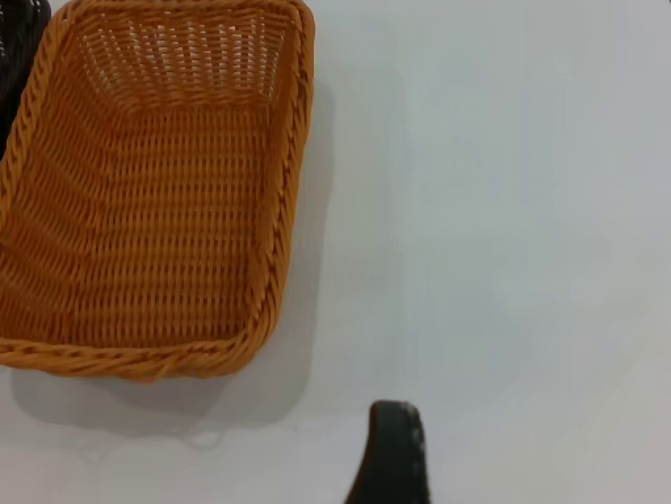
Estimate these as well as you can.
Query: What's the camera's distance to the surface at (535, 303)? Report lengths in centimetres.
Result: About 51.6 centimeters.
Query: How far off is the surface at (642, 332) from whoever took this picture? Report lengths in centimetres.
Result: About 50.0 centimeters.
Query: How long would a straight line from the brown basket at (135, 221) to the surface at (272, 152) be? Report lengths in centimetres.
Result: About 11.0 centimeters.
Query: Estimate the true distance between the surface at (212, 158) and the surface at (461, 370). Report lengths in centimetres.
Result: About 24.5 centimeters.
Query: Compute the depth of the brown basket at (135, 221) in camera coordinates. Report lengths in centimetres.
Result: About 57.2 centimeters.
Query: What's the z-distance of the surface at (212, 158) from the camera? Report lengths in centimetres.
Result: About 59.7 centimeters.
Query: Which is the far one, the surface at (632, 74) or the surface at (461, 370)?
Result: The surface at (632, 74).
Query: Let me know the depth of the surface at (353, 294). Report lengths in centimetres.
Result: About 53.1 centimeters.
